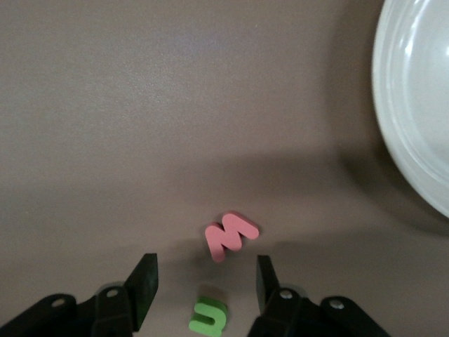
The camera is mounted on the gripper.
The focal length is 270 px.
- left/right shift for the beige plate at pixel (421, 105): Right 12.5 cm.
